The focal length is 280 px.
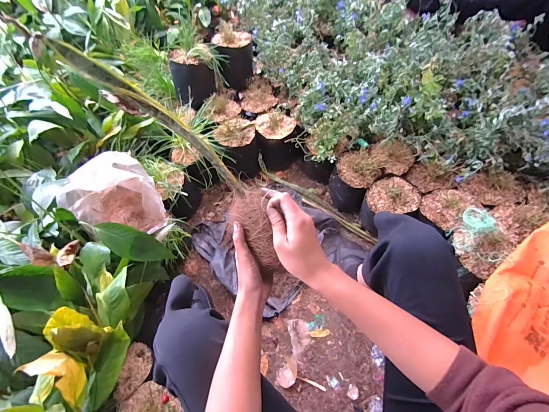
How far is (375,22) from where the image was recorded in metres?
1.130

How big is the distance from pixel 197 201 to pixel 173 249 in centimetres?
21.6

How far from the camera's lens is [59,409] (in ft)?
1.519

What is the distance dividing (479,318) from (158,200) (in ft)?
2.422

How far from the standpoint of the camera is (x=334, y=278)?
0.365 m

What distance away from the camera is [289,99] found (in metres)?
1.107

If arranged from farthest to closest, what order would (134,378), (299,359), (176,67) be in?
(176,67)
(299,359)
(134,378)

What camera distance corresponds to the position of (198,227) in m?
0.997

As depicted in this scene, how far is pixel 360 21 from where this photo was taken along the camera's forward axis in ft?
3.757

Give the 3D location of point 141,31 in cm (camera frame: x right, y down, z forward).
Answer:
(-62.2, -81.6, 132.2)

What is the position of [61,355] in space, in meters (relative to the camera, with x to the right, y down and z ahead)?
(-0.387, 0.271, 0.513)

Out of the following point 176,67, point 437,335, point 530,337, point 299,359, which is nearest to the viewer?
point 437,335

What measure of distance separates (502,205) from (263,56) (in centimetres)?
98.0

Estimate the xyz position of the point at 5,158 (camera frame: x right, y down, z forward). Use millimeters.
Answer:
(-780, -138, 817)

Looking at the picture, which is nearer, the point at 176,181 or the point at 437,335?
the point at 437,335

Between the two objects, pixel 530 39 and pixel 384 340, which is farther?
pixel 530 39

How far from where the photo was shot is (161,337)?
41.0 cm

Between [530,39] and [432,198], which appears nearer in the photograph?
[432,198]

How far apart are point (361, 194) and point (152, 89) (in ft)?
2.903

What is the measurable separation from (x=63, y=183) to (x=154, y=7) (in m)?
1.069

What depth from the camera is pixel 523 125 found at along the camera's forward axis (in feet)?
2.546

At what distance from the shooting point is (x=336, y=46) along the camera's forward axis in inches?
47.44

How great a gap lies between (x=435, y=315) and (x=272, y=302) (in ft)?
1.641
